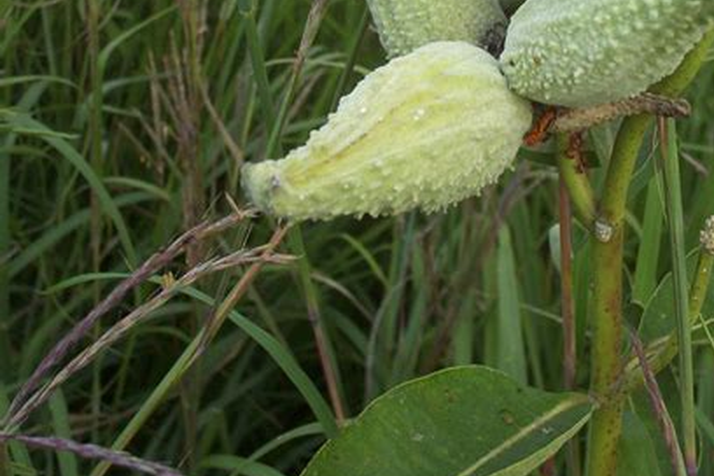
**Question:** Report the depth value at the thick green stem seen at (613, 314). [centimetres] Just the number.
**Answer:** 74.0

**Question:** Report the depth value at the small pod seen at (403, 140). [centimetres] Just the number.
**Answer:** 63.2

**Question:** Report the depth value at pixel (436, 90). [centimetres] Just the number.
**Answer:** 64.0

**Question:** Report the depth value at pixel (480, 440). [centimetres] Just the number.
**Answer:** 73.9

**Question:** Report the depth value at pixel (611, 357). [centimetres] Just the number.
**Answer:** 74.7

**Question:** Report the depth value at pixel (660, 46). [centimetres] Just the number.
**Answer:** 63.0

